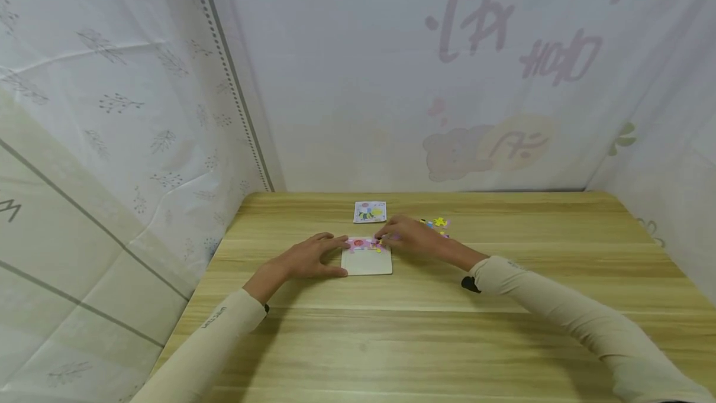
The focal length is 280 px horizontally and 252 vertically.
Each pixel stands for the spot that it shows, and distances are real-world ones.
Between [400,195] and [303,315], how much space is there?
1.352 ft

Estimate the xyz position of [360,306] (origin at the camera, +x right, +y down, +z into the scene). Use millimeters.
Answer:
(6, 225, 531)

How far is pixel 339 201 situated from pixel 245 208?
247 mm

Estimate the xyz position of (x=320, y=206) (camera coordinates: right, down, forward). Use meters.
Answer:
(-0.098, 0.016, 0.737)

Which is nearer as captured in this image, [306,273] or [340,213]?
[306,273]

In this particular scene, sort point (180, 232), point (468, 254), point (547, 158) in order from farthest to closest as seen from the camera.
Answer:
point (547, 158) → point (180, 232) → point (468, 254)

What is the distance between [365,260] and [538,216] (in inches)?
17.90

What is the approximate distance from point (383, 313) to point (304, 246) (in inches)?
8.28

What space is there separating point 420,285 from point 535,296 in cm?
21.3

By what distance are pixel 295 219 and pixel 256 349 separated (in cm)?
33.0

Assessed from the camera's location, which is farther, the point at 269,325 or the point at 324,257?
the point at 324,257

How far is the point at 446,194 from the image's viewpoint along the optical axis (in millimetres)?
746

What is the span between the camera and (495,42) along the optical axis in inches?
18.80

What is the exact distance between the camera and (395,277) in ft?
1.891

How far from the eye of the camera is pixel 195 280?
585mm

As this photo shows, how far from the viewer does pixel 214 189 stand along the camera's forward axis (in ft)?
1.993

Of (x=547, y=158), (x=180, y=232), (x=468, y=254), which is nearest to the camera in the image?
(x=468, y=254)

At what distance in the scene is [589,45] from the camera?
0.479m

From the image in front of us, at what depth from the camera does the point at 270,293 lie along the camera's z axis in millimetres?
471

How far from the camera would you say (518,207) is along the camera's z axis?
0.706 m

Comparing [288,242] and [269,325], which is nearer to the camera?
[269,325]

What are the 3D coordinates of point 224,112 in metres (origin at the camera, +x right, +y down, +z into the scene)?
(-0.284, -0.210, 0.603)

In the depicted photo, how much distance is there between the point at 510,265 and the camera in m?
0.436
